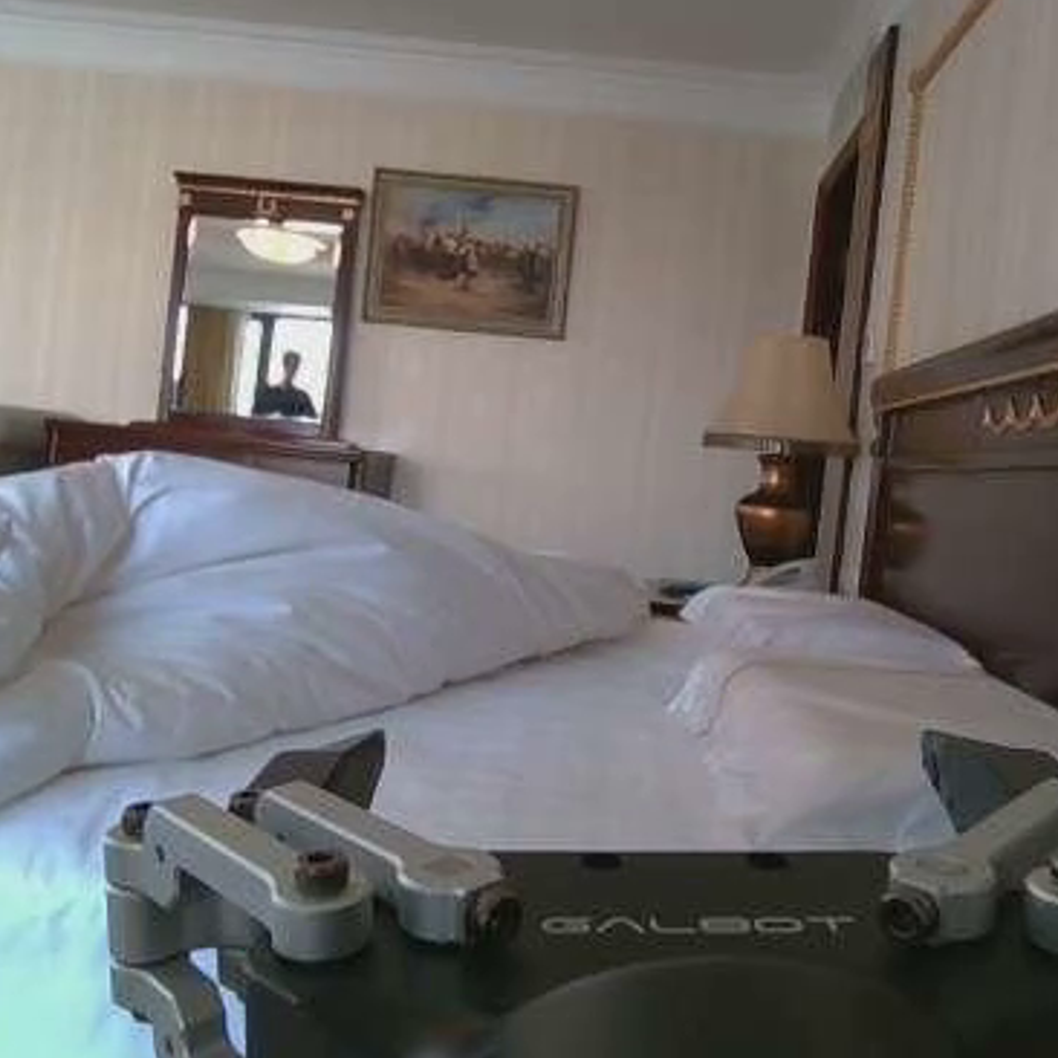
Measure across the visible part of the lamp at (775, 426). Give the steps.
Physical size ≈ 56.3 cm
Endpoints: (751, 344), (809, 541)
Apparent size = √((809 - 751)² + (541 - 344)²) = 205 px
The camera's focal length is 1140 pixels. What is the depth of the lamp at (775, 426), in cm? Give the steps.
Distance from the camera = focal length · physical size / apparent size = 1140 · 56.3 / 205 = 313.1 cm
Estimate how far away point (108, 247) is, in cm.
446.2
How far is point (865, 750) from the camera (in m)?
0.969
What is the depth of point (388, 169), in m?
4.423
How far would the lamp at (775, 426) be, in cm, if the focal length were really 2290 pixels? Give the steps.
Distance from the camera = focal length · physical size / apparent size = 2290 · 56.3 / 205 = 628.9 cm
